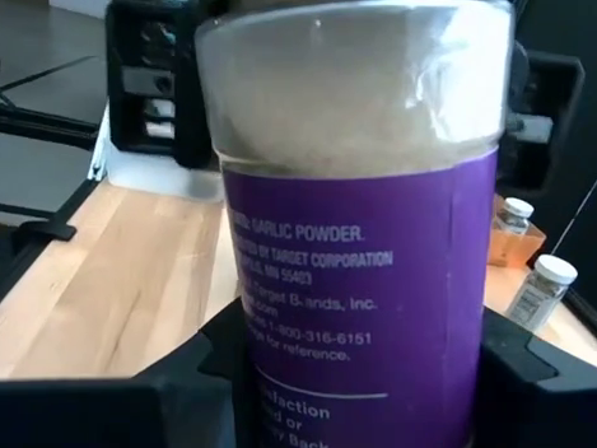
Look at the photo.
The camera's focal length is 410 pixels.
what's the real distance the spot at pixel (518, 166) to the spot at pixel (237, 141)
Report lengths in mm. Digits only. 158
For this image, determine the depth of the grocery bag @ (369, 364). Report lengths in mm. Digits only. Not in frame.
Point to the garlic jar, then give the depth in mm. (351, 250), 55 mm
